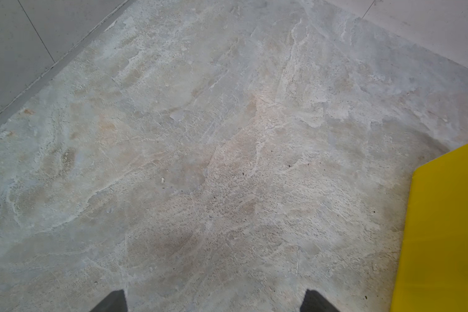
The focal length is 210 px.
How far laterally do the gripper fingers have to travel to be aligned with the bin at [444, 240] (centimetres)?
21.0 cm to the right
Along the direction of approach, how far does the bin at [444, 240] lie ahead of the tips (centimetres)?
approx. 8.3 cm
